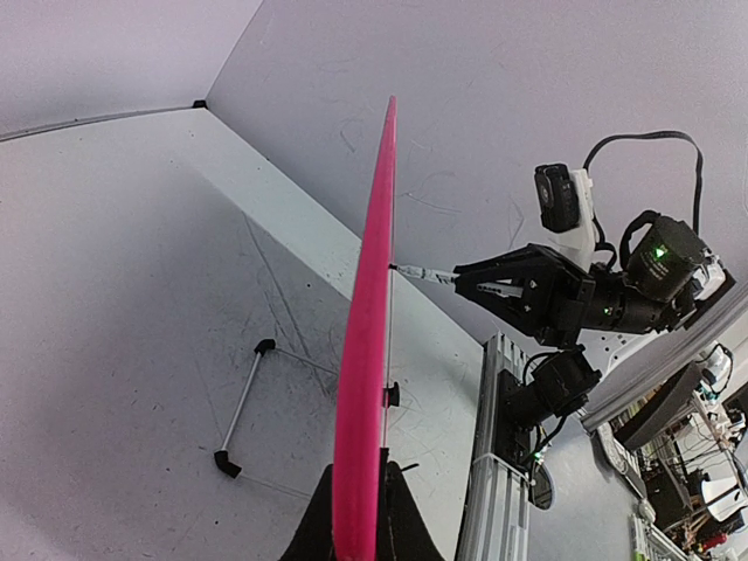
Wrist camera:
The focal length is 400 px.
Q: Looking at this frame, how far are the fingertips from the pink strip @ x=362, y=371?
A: Roughly 4.9 centimetres.
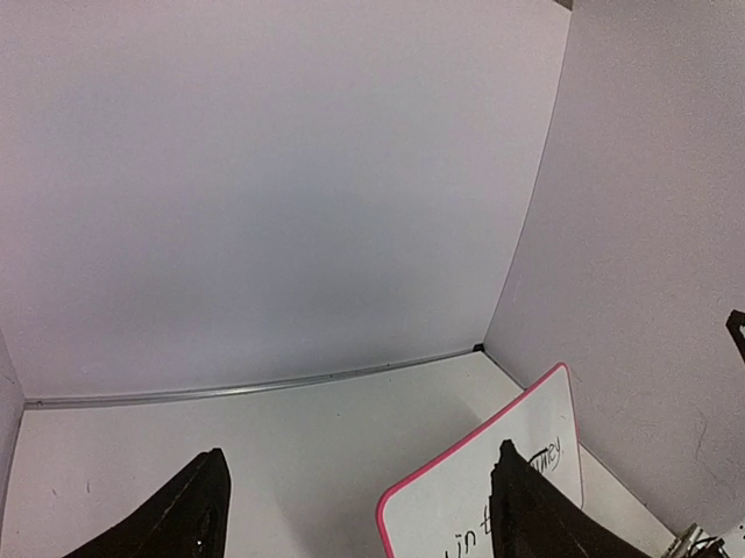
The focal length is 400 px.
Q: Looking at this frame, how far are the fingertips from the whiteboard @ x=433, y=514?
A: Roughly 33.2 centimetres.
